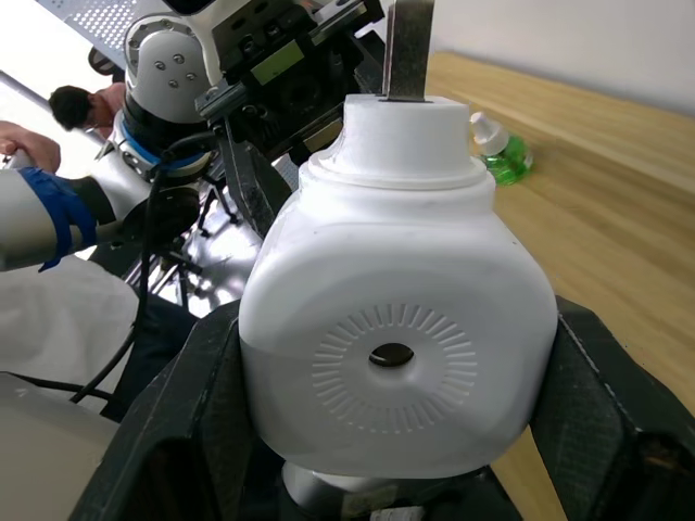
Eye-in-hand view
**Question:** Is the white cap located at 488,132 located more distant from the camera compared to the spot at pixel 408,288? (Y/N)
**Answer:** Y

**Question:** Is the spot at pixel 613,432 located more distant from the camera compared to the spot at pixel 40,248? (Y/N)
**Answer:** N

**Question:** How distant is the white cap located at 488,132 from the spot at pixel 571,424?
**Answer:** 35.8 centimetres

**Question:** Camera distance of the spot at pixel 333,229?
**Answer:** 7.0 centimetres

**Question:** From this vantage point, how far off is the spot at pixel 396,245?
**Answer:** 6.8 centimetres

